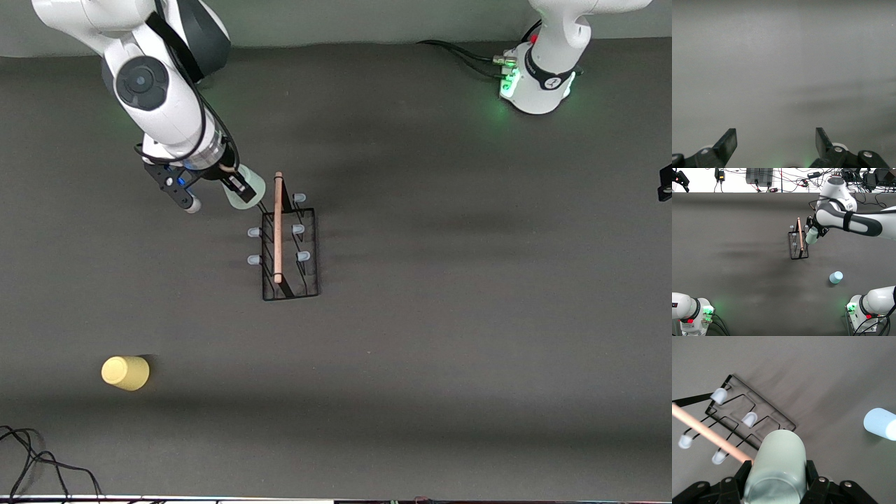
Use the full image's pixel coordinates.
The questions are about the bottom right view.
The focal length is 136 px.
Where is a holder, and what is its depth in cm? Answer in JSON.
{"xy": [776, 414], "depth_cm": 38.8}
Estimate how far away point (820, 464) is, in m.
0.437
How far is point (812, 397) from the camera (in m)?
0.377
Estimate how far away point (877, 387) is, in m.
0.375
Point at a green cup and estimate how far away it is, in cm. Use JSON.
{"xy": [778, 462], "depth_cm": 12.4}
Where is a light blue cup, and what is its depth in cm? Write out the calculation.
Location: (880, 423)
Edge pixels: (877, 435), (886, 411)
Apparent span = √((886 - 877)² + (435 - 411)²) = 26 px
True span ≈ 6.9 cm
Distance from the camera = focal length × true span / apparent span = 136 × 6.9 / 26 = 36.1 cm
